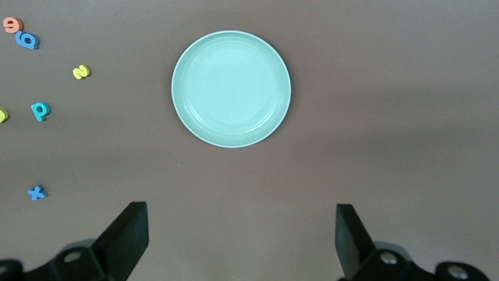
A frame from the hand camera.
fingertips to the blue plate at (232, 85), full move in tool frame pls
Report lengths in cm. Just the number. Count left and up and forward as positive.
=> [4.4, 3.0, 39.3]
